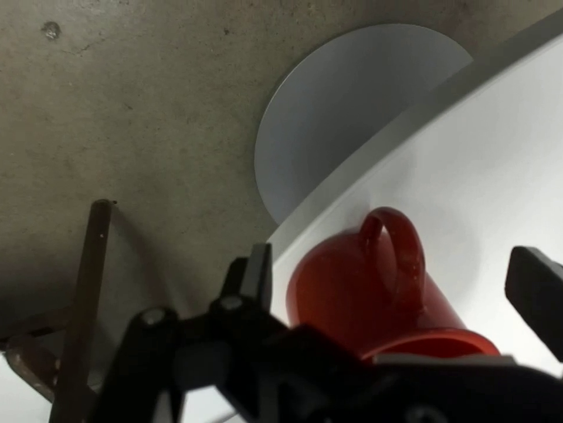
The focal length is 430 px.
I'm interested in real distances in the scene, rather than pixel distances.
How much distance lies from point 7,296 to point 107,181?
16.80 inches

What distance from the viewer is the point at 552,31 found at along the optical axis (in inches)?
7.81

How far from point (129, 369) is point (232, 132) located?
913 millimetres

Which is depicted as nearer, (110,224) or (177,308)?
(110,224)

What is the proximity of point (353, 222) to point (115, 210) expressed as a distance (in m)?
0.918

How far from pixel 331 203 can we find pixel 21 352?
660mm

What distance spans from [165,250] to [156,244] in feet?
0.095

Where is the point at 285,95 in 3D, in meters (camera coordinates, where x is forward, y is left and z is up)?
(0.925, -0.009, 0.249)

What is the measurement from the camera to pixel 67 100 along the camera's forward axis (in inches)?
35.42

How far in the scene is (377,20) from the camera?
34.93 inches

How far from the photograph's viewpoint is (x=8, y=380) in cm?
69.8

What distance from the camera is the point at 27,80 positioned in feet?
2.861

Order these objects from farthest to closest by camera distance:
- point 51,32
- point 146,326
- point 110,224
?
point 110,224 → point 51,32 → point 146,326

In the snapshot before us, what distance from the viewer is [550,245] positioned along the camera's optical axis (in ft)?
0.856

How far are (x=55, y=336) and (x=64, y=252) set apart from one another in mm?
340

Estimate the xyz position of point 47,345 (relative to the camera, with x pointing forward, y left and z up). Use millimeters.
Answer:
(796, 417, -239)

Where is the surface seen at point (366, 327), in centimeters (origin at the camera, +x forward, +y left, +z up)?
(17.6, -3.5, -4.8)

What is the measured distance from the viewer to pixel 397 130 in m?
0.214

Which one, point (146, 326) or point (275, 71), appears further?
point (275, 71)

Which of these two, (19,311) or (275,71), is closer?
(275,71)

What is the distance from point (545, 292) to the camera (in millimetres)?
132

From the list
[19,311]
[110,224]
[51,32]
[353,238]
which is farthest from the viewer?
[19,311]

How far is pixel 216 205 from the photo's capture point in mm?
1067
